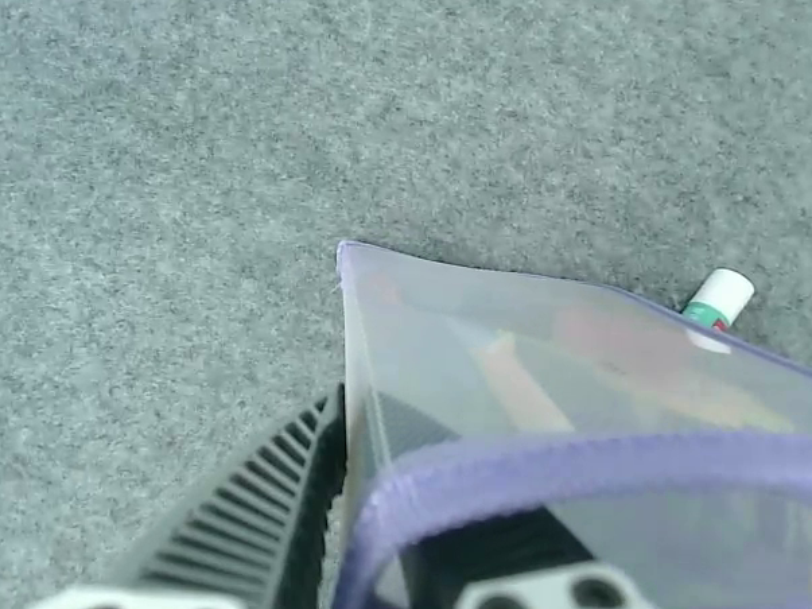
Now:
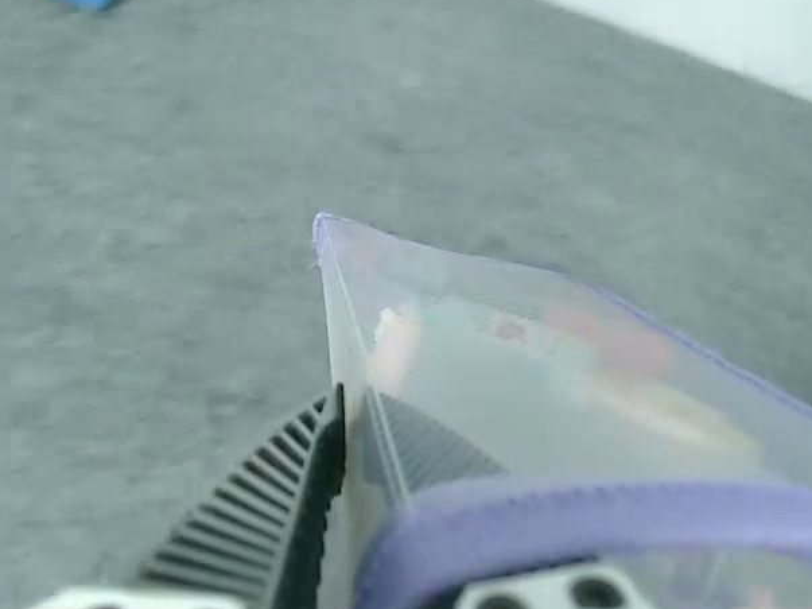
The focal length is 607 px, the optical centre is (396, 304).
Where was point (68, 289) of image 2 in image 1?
[321, 144]
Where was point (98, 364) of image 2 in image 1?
[333, 234]
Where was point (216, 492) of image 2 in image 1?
on the gripper
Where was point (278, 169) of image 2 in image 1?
[573, 63]
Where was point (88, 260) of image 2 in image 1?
[347, 118]
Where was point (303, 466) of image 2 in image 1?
on the gripper
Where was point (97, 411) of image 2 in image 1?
[322, 283]
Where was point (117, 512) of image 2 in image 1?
[318, 391]
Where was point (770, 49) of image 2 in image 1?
out of view
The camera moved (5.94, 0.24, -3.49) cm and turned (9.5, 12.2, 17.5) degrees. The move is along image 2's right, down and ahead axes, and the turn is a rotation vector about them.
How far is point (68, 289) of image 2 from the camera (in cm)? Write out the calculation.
Same point in image 1: (321, 144)
Lens distortion: small
Without the rotation = (321, 144) rotated by (-9.5, -12.2, -17.5) degrees = (158, 291)
Shift in x = 158 - 68 = 90 px
Pixels from centre = 158 - 396 = -238 px
Depth = (focal length * move right - pixels from centre * move ahead) / shift = (607 * 5.94 - (-238) * (-3.49)) / 90 = (3605.58 - 830.62) / 90 = 2774.96 / 90 = 30.8 cm
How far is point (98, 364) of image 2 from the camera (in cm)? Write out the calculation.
Same point in image 1: (333, 234)
Lens distortion: small
Without the rotation = (333, 234) rotated by (-9.5, -12.2, -17.5) degrees = (196, 376)
Shift in x = 196 - 98 = 98 px
Pixels from centre = 196 - 396 = -200 px
Depth = (focal length * move right - pixels from centre * move ahead) / shift = (607 * 5.94 - (-200) * (-3.49)) / 98 = (3605.58 - 698) / 98 = 2907.58 / 98 = 29.7 cm
